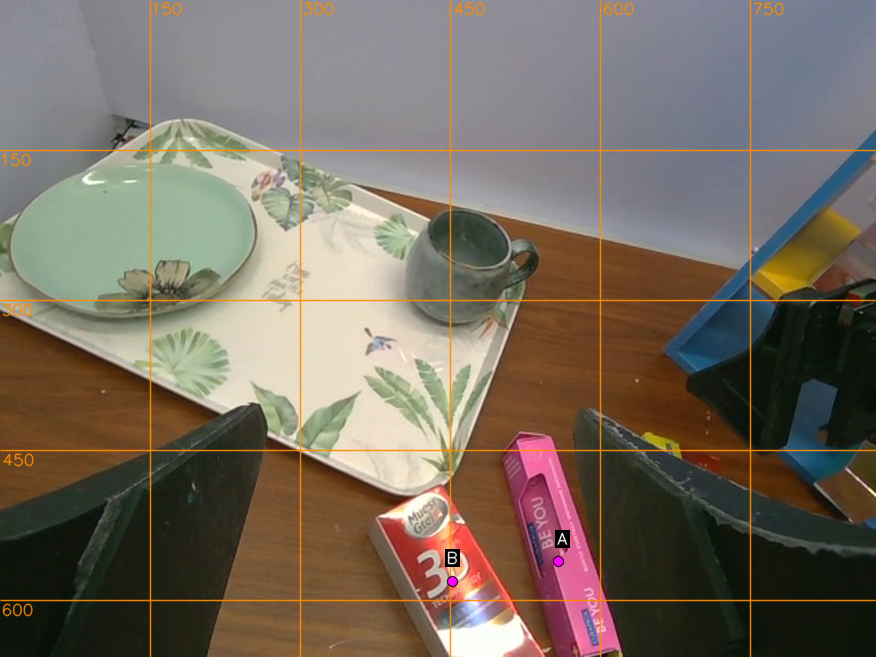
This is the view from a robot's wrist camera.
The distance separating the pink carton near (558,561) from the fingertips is twenty-nine centimetres.
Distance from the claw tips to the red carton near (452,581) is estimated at twenty-five centimetres.
